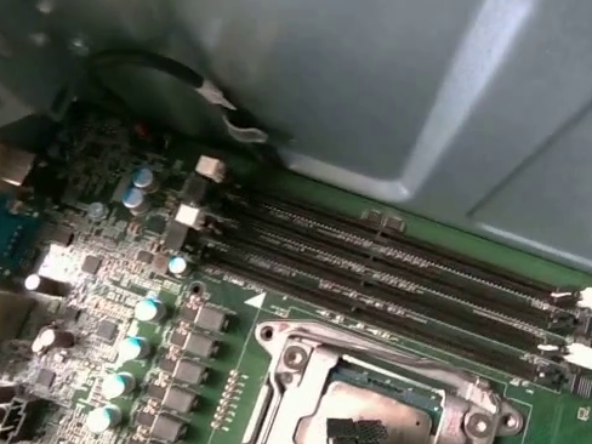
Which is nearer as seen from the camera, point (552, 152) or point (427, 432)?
point (552, 152)

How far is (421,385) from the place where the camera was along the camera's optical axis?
0.167 metres

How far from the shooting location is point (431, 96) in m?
0.120

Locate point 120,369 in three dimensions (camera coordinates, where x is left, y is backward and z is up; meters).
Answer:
(0.066, -0.181, -0.055)

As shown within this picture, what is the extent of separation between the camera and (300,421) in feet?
0.545

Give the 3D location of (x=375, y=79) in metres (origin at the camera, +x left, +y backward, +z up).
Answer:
(-0.020, -0.123, 0.037)

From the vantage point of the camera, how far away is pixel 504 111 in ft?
0.354

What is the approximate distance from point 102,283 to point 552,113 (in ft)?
0.541

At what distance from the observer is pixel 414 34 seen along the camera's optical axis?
10.2cm

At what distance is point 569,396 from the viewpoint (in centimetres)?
16.9

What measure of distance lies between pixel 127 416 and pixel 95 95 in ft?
0.392

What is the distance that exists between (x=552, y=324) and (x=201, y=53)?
0.151 m

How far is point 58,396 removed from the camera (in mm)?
180

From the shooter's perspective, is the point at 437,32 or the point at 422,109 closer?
the point at 437,32

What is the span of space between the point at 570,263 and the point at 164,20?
16.4 centimetres

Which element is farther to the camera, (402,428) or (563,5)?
(402,428)

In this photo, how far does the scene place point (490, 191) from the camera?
149 millimetres

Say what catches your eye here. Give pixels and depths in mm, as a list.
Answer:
- cover (294, 365): 170 mm
- cpu (382, 409): 165 mm
